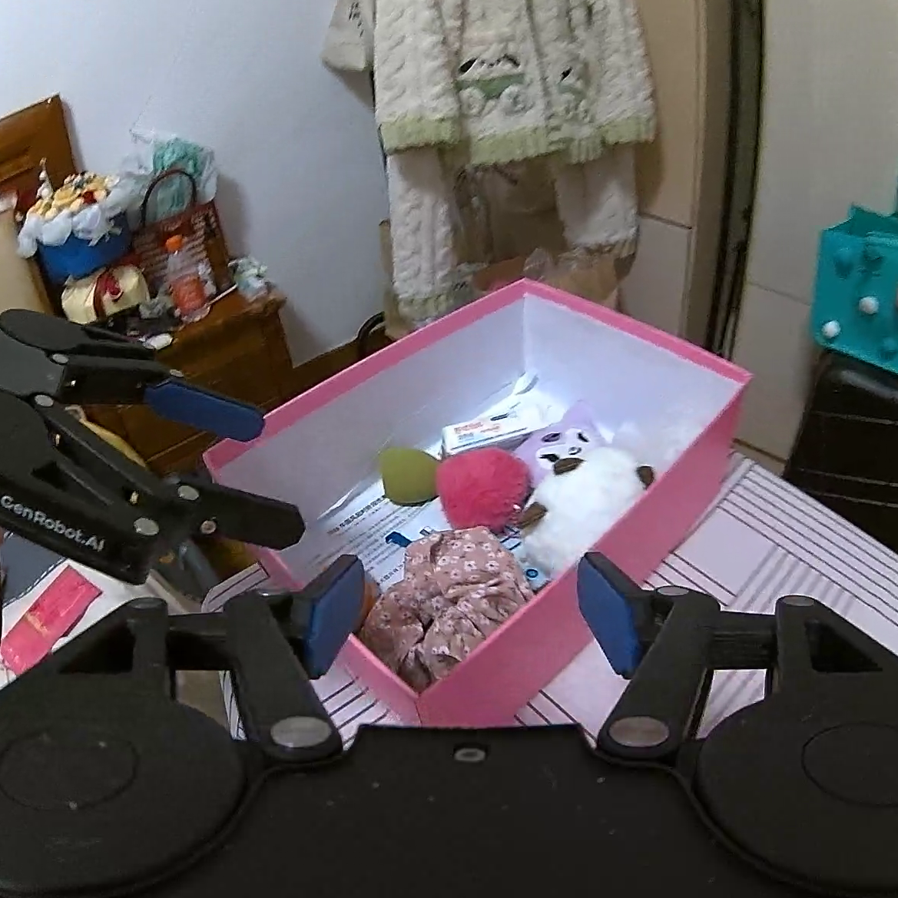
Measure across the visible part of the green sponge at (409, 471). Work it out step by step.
Actual size ~ 4.0 cm
Edges: (409, 449), (409, 505)
Size in the image = 505 - 449 = 56 px
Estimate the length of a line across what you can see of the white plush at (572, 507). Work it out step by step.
Actual size ~ 8.1 cm
Edges: (526, 556), (626, 452)
Size in the image = sqrt((626 - 526)**2 + (556 - 452)**2) = 144 px
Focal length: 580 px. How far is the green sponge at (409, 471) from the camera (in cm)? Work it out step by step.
Depth = focal length * actual size / size in the image = 580 * 4.0 / 56 = 41.4 cm
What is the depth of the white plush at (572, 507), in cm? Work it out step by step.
Depth = focal length * actual size / size in the image = 580 * 8.1 / 144 = 32.6 cm
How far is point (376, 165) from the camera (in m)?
1.462
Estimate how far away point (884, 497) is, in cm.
76.3
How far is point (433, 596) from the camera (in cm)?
31.2
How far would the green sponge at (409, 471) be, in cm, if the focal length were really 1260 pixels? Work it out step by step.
Depth = focal length * actual size / size in the image = 1260 * 4.0 / 56 = 90.0 cm
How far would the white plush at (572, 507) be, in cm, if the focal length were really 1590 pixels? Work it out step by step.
Depth = focal length * actual size / size in the image = 1590 * 8.1 / 144 = 89.4 cm
